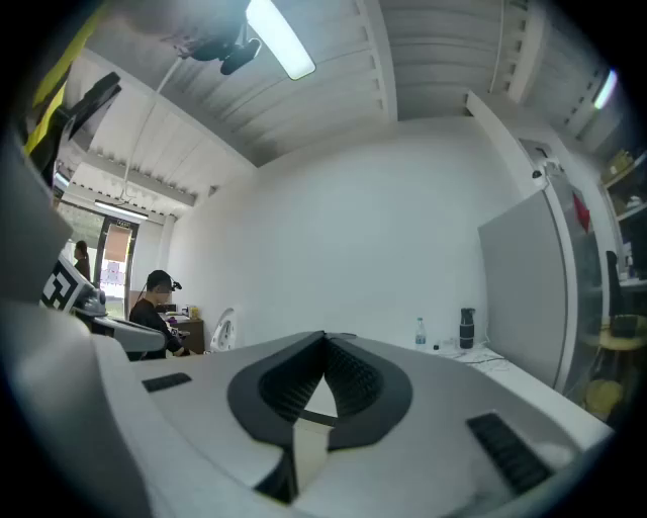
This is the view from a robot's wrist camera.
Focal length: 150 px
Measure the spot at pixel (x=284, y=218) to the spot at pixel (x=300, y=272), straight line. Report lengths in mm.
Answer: 549 mm
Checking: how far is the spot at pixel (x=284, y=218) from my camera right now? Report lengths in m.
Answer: 1.384 m
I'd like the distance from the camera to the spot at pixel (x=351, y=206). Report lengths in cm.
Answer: 115.9 cm
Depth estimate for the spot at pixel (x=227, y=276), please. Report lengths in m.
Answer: 1.547 m
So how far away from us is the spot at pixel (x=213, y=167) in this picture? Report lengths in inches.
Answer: 72.8 in
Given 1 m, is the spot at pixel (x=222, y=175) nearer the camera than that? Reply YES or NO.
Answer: NO
